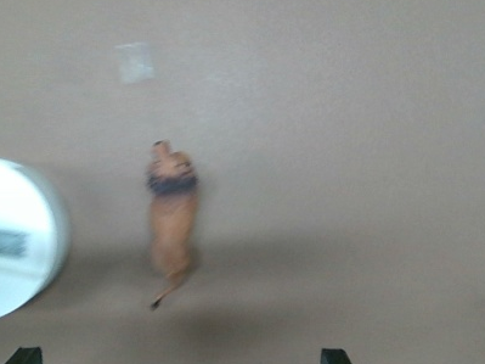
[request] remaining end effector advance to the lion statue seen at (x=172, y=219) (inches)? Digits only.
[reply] 6.1
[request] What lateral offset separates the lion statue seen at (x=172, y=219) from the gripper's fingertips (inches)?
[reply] left: 0.7
